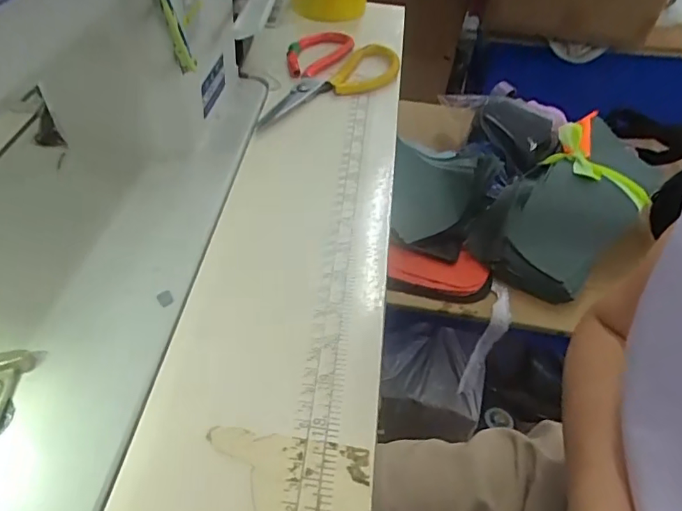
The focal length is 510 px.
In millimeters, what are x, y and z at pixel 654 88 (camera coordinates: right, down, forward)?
(783, -417, 1301)

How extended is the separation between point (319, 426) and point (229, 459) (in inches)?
1.89

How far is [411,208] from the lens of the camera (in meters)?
0.869

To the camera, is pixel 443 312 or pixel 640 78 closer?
pixel 443 312

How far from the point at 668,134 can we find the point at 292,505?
87.2 centimetres

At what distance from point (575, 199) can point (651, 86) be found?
0.875 meters

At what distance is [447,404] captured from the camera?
2.573 feet

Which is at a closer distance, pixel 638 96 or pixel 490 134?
pixel 490 134

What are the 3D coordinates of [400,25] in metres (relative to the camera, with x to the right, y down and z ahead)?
(0.077, -0.299, 0.660)

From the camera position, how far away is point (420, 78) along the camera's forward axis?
1.282 meters

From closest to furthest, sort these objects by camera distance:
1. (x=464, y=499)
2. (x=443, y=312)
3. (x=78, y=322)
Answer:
(x=78, y=322)
(x=464, y=499)
(x=443, y=312)

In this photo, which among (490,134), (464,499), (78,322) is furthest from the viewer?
(490,134)

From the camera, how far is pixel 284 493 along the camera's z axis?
9.46 inches

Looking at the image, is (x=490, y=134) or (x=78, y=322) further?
(x=490, y=134)

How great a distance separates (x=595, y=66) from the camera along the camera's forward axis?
130.1 centimetres

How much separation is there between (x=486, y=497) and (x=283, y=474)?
227 millimetres

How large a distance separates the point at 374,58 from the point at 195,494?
436mm

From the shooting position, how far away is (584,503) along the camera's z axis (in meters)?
0.283

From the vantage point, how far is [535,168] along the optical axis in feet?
2.378

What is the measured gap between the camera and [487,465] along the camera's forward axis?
0.424 m

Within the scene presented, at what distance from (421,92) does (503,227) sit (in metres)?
0.788

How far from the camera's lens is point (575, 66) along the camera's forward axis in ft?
4.237

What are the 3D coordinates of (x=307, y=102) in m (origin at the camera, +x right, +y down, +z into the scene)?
(-0.032, -0.142, 0.467)
